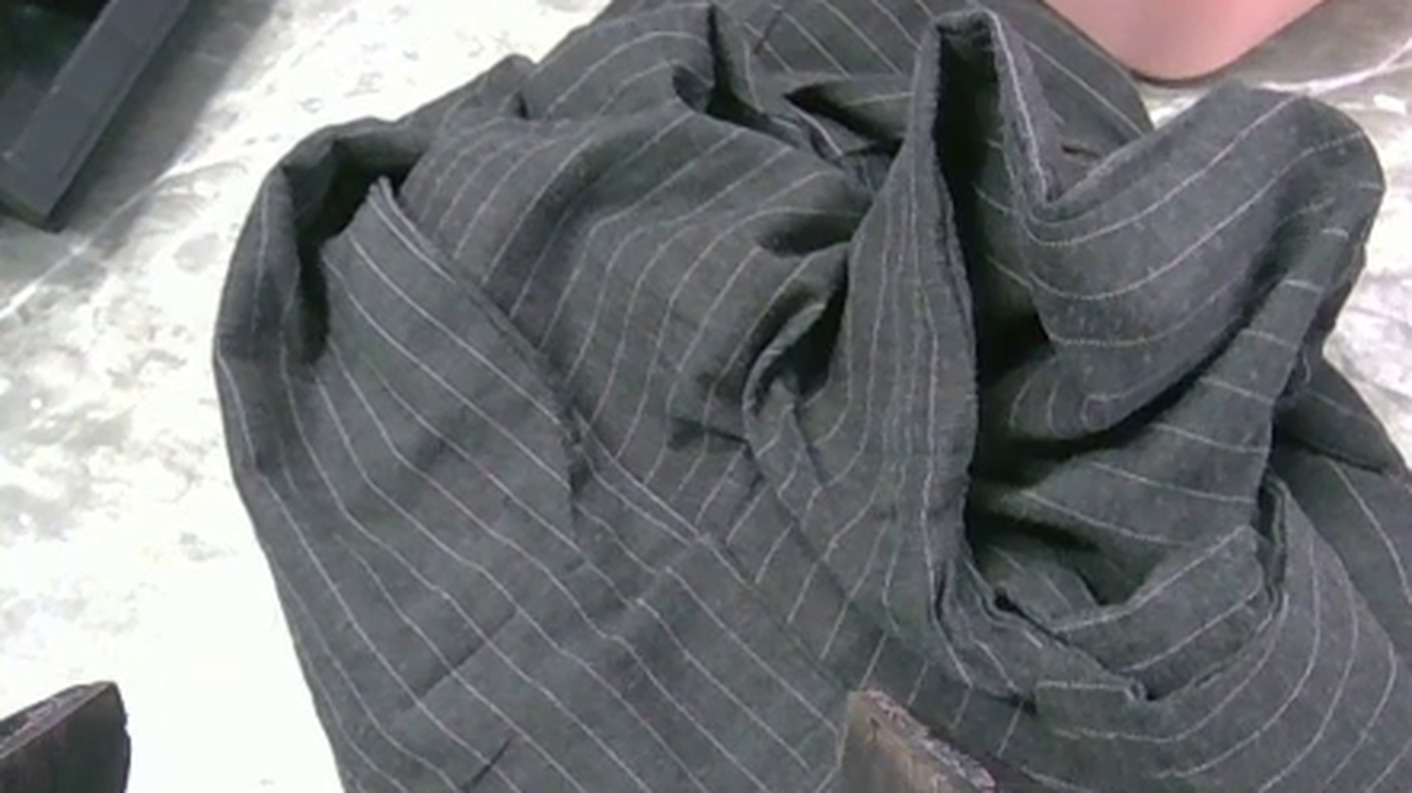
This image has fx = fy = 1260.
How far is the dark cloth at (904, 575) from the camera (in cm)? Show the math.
Real size ≈ 27.7 cm
Edge pixels: (335, 759), (1379, 422)
Apparent size = √((1379 − 335)² + (759 − 422)²) = 1097 px
Depth = focal length × real size ÷ apparent size = 1260 × 27.7 ÷ 1097 = 31.8 cm
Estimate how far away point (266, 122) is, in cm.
46.1
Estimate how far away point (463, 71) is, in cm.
44.8
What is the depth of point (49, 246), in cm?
46.3
